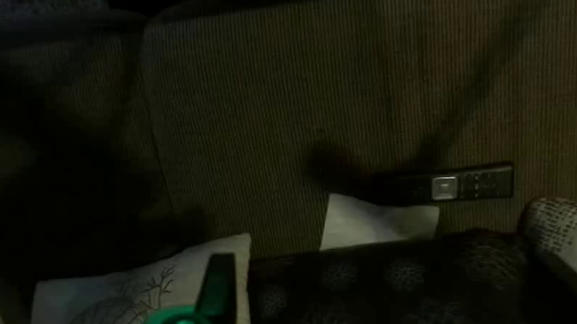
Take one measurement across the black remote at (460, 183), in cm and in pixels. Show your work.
Actual size ≈ 19.1 cm
Edges: (373, 190), (513, 179)
Apparent size = √((513 − 373)² + (190 − 179)²) = 140 px
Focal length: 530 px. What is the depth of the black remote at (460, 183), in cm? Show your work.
Distance from the camera = focal length × actual size / apparent size = 530 × 19.1 / 140 = 72.3 cm
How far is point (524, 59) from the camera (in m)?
0.692
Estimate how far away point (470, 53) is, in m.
0.698
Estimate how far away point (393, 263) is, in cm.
74.5
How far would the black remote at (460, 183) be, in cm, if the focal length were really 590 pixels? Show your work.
Distance from the camera = focal length × actual size / apparent size = 590 × 19.1 / 140 = 80.5 cm
